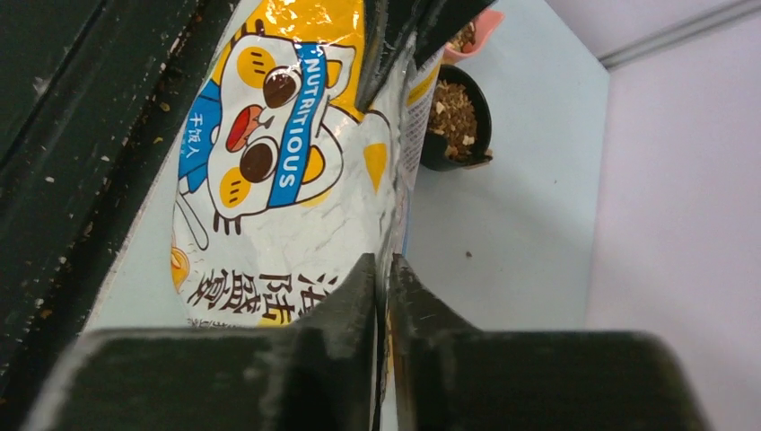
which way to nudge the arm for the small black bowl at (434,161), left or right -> right
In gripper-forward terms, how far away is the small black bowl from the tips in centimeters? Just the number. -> 26.8
